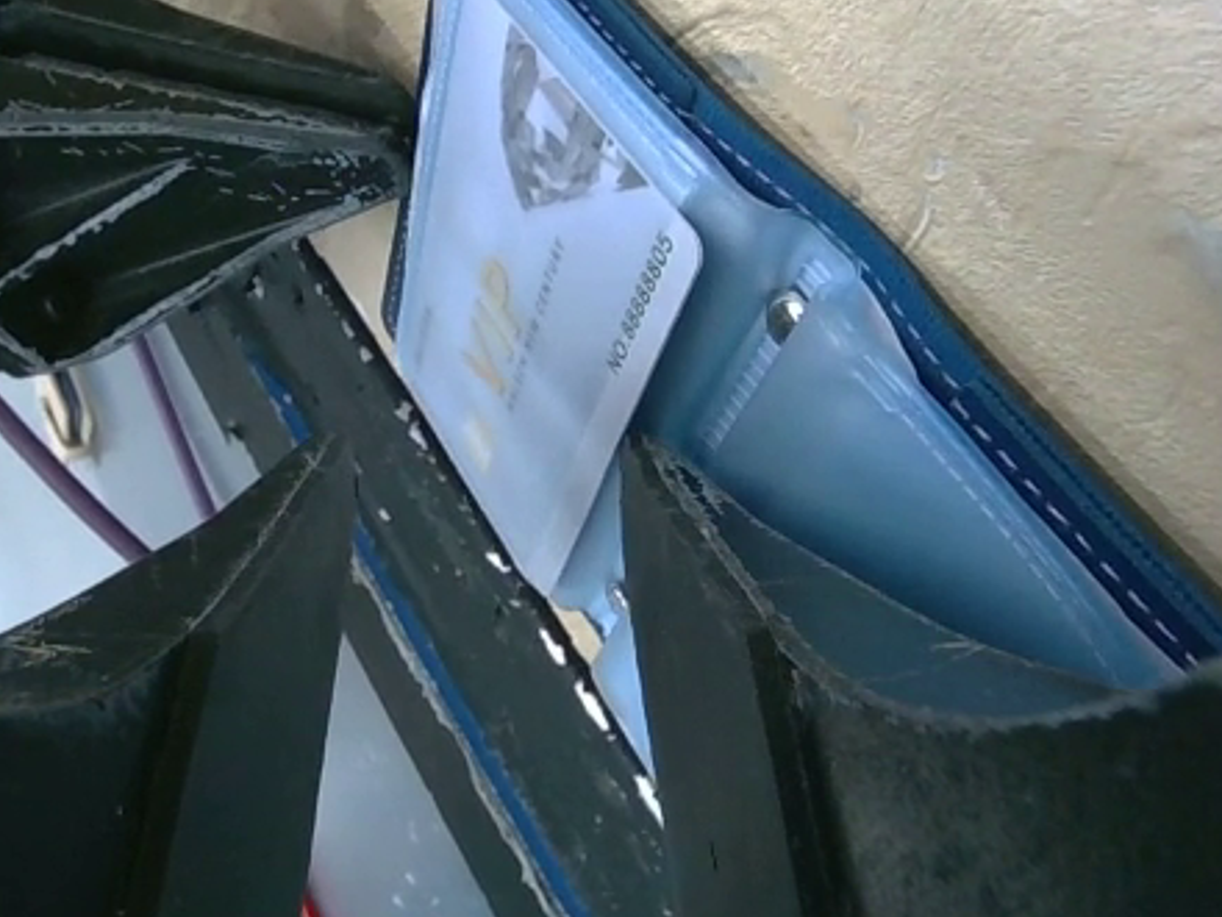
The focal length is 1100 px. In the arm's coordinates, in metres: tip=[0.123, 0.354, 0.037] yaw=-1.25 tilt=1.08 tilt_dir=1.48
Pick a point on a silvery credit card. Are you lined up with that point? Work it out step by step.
Silvery credit card: at (554, 268)
Going straight down, the gripper lands at: (576, 426)
Gap right in the picture ≈ -0.006 m
Gap up in the picture ≈ 0.022 m
Picture right, in the arm's axes = (cos(yaw), sin(yaw)) = (cos(-1.25), sin(-1.25)) = (0.315, -0.949)
Picture up, in the arm's axes = (-sin(yaw), cos(yaw)) = (0.949, 0.315)
Move = gap right × picture right + gap up × picture up = -0.006 × (0.315, -0.949) + 0.022 × (0.949, 0.315) = (0.019, 0.013) m
Target = tip + move = (0.123, 0.354) + (0.019, 0.013) = (0.142, 0.367) m
Length of the move = √(0.019² + 0.013²) = 0.023 m
Lined up (within 0.02 m)? 0.023 ≥ 0.02, so no
